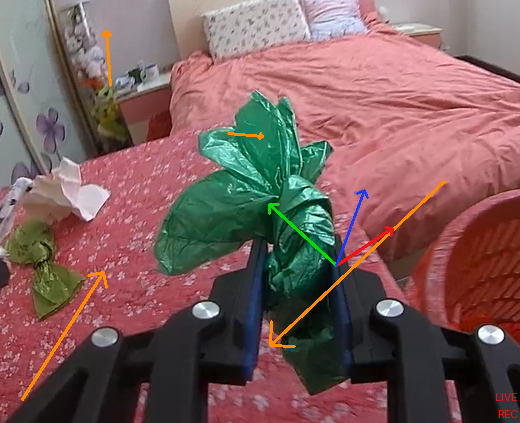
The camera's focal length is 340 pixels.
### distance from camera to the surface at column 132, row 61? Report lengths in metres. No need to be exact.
~2.2 m.

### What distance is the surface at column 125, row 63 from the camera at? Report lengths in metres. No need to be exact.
~2.2 m.

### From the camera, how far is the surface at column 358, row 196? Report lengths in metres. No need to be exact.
~0.7 m.

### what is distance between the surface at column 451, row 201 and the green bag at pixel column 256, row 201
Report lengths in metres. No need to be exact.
~0.7 m.

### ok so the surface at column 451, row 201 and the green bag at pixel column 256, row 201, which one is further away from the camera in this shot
The surface at column 451, row 201.

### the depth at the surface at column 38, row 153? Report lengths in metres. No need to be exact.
~1.6 m.

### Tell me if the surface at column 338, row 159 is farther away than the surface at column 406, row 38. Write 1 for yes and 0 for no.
0

